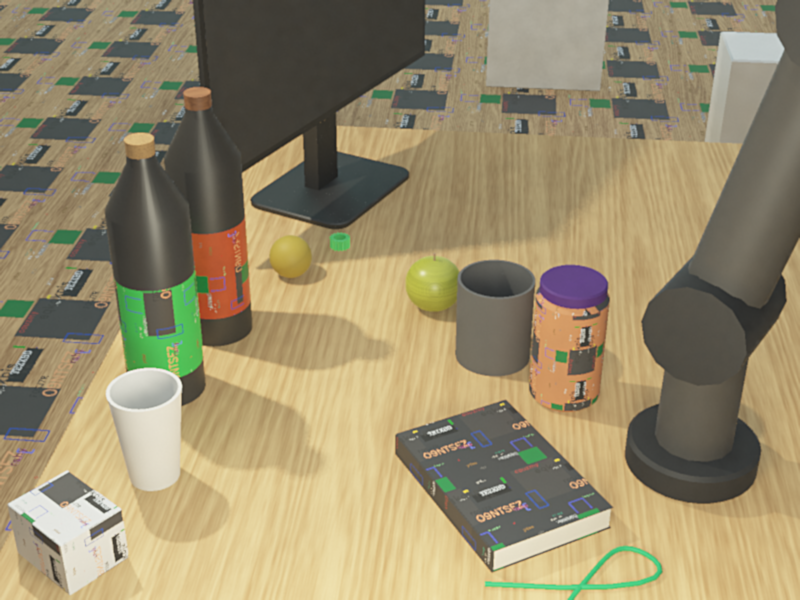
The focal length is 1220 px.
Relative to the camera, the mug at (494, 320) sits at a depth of 4.6 feet.
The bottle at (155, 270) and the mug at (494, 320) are 1.3 feet apart.
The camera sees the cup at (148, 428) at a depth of 3.9 feet.
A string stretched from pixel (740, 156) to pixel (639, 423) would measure 1.1 feet.
